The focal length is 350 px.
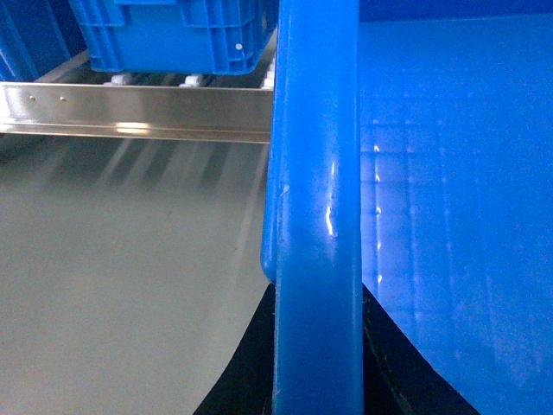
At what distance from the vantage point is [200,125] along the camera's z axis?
23.45 inches

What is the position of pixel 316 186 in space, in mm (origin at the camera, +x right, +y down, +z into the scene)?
(7, -6, 70)

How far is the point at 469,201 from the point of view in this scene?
0.224 metres

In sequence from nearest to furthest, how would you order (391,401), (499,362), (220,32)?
1. (391,401)
2. (499,362)
3. (220,32)

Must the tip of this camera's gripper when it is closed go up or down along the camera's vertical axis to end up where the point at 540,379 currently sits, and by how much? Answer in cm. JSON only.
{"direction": "down", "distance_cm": 7.0}

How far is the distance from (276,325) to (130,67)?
2.378 feet

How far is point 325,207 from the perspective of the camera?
0.226ft

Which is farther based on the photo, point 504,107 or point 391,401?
point 504,107

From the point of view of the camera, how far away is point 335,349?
61 millimetres

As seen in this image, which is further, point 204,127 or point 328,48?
point 204,127

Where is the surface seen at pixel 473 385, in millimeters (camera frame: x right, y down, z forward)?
(107, 97, 195)

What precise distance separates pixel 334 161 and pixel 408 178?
17.5 cm

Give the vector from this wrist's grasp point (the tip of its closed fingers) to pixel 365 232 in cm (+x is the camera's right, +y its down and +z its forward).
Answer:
(4.4, -1.1, 12.4)

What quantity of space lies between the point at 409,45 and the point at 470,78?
5.0 centimetres

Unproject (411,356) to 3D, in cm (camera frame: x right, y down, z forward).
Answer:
(2.5, 2.8, 6.9)

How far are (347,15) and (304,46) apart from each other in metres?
0.013

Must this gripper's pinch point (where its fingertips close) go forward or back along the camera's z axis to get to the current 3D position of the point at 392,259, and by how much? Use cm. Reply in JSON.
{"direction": "forward", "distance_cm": 11.7}

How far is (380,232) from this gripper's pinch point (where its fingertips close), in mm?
134

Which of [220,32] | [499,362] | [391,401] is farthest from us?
[220,32]

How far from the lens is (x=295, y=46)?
7.6 cm

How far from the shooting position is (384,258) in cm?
21.8

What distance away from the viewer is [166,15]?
22.83 inches

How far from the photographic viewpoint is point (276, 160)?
7.3cm

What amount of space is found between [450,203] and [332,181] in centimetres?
18.4

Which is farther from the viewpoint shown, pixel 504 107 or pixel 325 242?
pixel 504 107

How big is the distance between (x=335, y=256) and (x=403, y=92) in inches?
8.43

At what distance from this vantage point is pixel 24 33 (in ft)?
2.020
